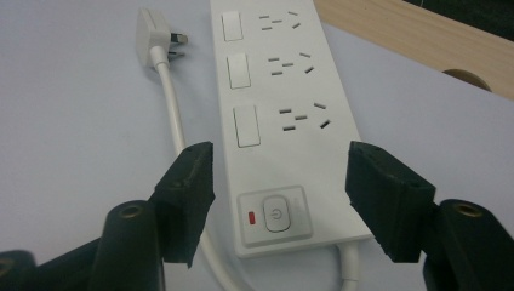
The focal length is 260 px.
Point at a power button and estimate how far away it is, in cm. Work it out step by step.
Position in the image: (275, 203)
Edge pixels: (273, 195), (279, 230)
Size in pixels = sqrt((279 - 273)^2 + (230 - 195)^2) = 36 px
Physical size ≈ 1.8 cm
Depth = focal length * physical size / size in pixels = 260 * 1.8 / 36 = 13.0 cm
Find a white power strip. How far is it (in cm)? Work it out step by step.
Position in the image: (290, 130)
Edge pixels: (222, 129), (351, 113)
Size in pixels = sqrt((351 - 222)^2 + (129 - 113)^2) = 130 px
Physical size ≈ 8.3 cm
Depth = focal length * physical size / size in pixels = 260 * 8.3 / 130 = 16.6 cm
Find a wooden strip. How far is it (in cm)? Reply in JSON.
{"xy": [446, 45], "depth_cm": 25.0}
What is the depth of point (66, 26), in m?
0.24
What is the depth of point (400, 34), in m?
0.26
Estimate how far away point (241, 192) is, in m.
0.15
